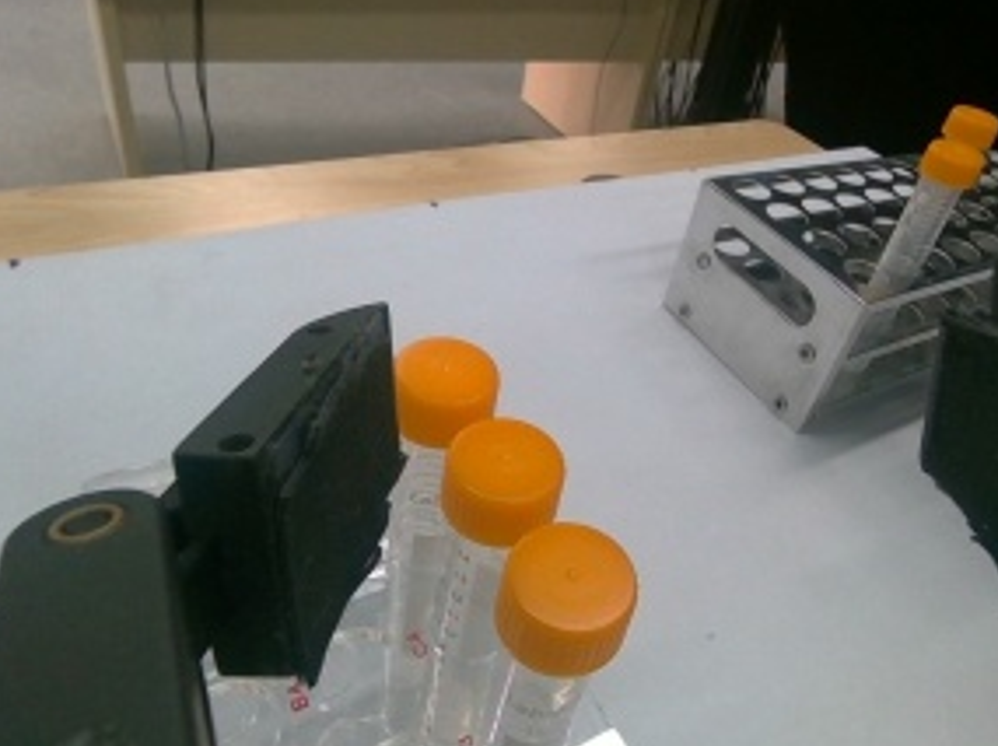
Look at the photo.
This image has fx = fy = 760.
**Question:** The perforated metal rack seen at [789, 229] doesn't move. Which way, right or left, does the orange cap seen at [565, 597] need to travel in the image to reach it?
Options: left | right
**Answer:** right

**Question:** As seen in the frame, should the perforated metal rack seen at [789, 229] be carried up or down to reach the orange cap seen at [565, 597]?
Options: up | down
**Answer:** down

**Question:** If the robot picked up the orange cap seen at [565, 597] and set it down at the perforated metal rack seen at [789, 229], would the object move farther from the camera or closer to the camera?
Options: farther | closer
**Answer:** farther

